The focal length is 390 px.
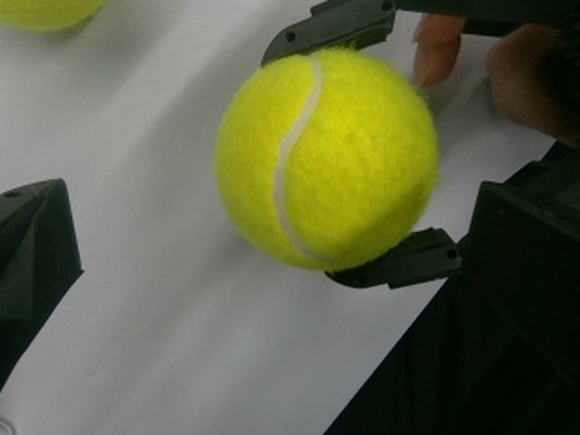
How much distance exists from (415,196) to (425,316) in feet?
0.64

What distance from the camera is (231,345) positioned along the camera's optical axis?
0.19 metres

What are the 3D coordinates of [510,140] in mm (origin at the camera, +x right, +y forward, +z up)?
(114, 216, 40)

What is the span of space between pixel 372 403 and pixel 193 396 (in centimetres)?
13.8

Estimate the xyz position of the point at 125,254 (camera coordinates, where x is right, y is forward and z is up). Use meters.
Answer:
(-0.076, 0.176, -0.017)

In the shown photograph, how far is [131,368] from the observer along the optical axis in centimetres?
18.0

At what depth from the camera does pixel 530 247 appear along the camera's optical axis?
0.08 meters

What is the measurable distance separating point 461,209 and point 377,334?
0.08 m

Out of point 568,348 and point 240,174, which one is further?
point 240,174

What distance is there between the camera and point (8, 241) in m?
0.06

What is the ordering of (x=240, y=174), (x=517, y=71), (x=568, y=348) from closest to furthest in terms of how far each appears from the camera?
1. (x=568, y=348)
2. (x=240, y=174)
3. (x=517, y=71)

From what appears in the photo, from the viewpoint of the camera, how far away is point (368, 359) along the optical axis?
207 millimetres

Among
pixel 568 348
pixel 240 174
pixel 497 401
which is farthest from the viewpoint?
pixel 497 401

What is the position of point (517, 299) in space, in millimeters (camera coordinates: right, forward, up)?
(44, 81, -16)

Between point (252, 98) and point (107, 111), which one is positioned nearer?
point (252, 98)

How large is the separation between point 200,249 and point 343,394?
4.15 inches

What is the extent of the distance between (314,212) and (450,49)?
0.09 meters

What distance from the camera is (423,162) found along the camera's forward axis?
105 millimetres

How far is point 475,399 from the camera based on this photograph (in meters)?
0.28

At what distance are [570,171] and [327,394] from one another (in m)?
0.15

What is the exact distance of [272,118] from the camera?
99 mm

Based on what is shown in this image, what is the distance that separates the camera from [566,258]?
0.07 m

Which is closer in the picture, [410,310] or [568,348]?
[568,348]
